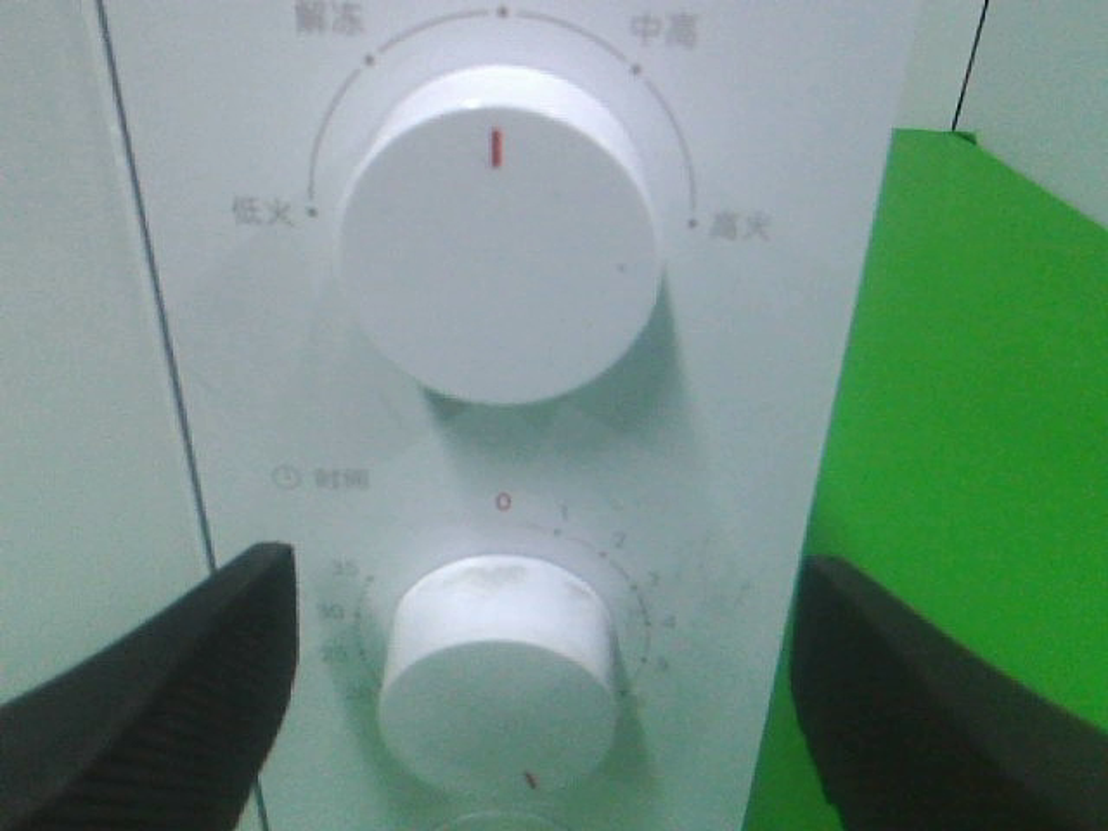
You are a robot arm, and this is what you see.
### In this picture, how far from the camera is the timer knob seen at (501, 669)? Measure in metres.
It's 0.124 m away.

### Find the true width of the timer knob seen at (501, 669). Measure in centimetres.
Roughly 3.3 cm.

